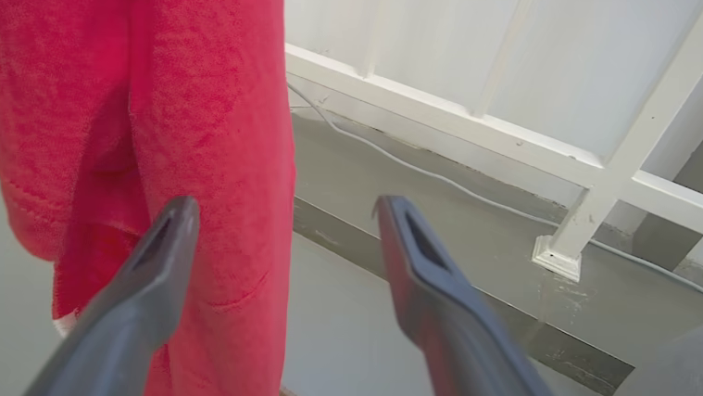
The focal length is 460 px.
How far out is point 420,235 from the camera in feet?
0.33

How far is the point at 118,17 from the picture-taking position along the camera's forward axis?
4.06 inches

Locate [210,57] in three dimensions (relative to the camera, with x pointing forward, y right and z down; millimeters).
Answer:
(104, -34, -34)

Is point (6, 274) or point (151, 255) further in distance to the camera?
point (6, 274)

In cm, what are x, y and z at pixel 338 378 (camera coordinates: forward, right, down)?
(61.0, -1.9, 23.5)

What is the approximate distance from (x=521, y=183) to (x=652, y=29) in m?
0.33

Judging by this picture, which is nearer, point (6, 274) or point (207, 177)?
point (207, 177)

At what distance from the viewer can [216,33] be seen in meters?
0.10

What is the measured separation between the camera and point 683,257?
871 millimetres

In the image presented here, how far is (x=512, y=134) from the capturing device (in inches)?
28.17

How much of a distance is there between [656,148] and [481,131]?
380 mm

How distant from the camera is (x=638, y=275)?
0.82m

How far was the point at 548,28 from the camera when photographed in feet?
2.79

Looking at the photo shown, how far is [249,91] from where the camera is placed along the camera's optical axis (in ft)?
0.37

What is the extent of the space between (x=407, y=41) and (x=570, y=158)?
419 mm

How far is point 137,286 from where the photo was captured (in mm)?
76

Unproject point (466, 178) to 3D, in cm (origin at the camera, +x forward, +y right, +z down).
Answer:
(94.4, 21.9, -3.9)

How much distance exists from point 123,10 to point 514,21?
0.64 meters

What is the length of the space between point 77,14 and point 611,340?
75.8 cm

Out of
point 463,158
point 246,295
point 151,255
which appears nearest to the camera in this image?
point 151,255

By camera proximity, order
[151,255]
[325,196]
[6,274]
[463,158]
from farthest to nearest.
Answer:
1. [463,158]
2. [325,196]
3. [6,274]
4. [151,255]

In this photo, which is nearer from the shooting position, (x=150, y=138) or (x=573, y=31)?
(x=150, y=138)

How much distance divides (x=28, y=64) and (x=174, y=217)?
0.05 m
